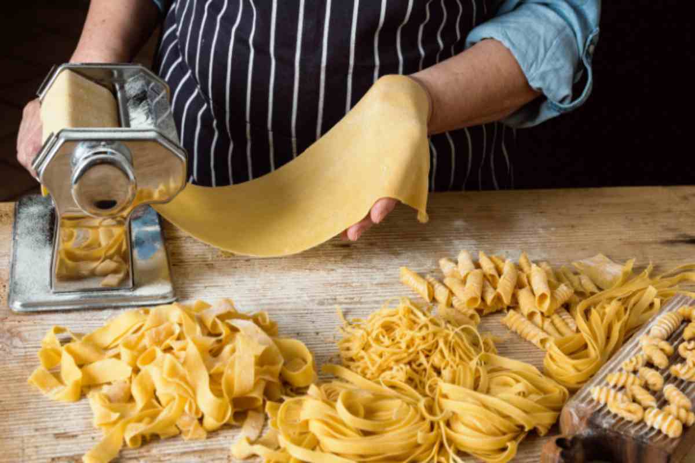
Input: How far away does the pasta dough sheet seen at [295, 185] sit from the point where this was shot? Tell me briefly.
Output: Around 111.1 centimetres.
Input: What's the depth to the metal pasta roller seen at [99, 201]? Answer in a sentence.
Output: It's 96.6 centimetres away.
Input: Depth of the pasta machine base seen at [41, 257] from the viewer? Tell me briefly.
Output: Estimated at 104.5 centimetres.
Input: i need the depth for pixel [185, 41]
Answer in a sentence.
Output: It's roughly 120.7 centimetres from the lens.
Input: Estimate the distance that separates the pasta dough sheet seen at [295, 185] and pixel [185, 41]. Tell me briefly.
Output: Estimated: 19.7 centimetres.
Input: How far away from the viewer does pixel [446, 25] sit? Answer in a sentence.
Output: The camera is 116.1 centimetres from pixel [446, 25].
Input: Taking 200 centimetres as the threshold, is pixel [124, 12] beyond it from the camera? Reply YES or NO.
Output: NO.
